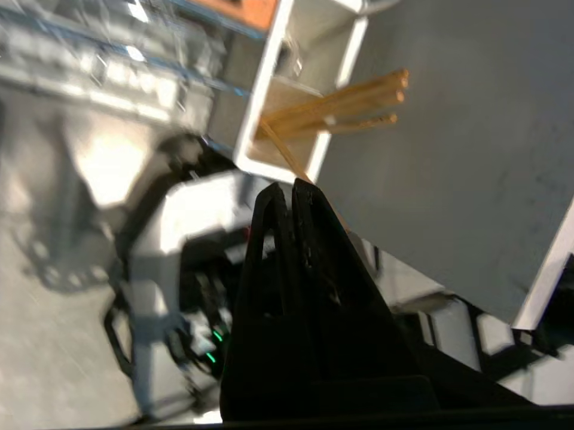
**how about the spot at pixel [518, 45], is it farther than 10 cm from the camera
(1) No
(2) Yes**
2

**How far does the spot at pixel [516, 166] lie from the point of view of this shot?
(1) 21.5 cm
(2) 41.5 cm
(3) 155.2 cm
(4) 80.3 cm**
1

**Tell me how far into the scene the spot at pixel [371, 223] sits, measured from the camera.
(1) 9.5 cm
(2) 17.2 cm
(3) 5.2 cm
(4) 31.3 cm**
4

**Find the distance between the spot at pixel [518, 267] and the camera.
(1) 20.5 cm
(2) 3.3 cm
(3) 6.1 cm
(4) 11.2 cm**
1

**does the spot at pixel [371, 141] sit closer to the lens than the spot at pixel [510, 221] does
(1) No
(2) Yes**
1

